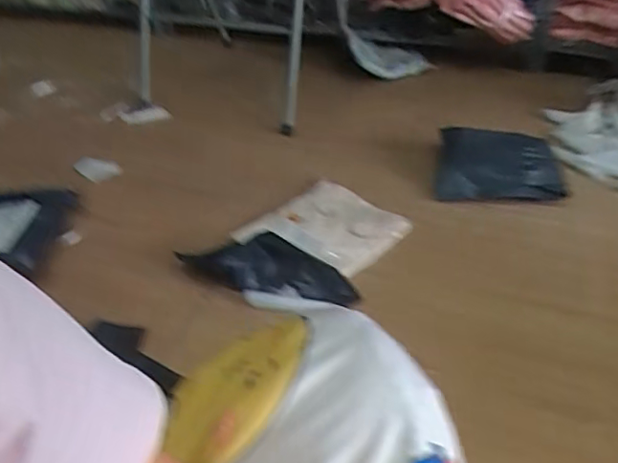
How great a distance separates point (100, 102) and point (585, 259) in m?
1.237

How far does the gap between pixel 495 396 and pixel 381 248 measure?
0.329m

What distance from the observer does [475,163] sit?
3.702 ft

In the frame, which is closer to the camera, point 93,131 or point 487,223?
point 487,223

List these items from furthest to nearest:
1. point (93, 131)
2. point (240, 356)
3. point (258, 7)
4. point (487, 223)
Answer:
point (258, 7) > point (93, 131) > point (487, 223) > point (240, 356)

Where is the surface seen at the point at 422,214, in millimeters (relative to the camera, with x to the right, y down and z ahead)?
(218, -32, 1071)

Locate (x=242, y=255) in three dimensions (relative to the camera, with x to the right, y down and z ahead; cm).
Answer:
(-11.2, 4.1, 93.9)

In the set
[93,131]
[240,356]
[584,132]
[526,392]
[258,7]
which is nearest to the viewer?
[240,356]

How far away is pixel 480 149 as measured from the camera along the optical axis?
45.05 inches

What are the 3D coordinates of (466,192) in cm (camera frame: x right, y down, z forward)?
(31.1, -7.7, 110.1)

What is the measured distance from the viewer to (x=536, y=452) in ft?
2.278

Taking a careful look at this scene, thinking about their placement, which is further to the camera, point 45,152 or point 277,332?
point 45,152

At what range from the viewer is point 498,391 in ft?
2.522

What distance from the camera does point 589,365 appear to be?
0.804 meters

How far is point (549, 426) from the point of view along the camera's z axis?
72.4 centimetres

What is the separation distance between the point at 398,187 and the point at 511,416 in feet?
1.904

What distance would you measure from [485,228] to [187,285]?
0.550 meters

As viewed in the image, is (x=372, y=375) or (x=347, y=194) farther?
(x=347, y=194)

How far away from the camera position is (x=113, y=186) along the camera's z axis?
1.255 metres

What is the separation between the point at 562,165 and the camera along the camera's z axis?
109.8 cm

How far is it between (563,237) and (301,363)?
731mm

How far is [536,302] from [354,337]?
0.568 metres

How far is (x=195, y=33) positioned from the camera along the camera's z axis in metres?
1.816
